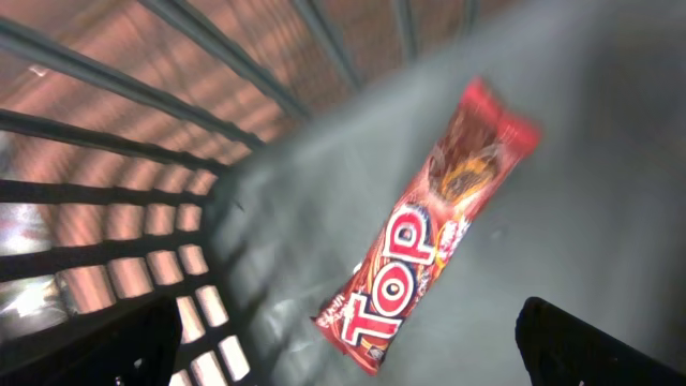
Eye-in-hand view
Input: For this image, determine the depth of pixel (627,218).
Output: about 19.3 cm
Input: In three-dimensional space, how far apart are pixel (199,80) and pixel (173,26)?
Output: about 3.1 cm
Input: Guess how far pixel (46,137) is from the lens.
Output: about 13.1 cm
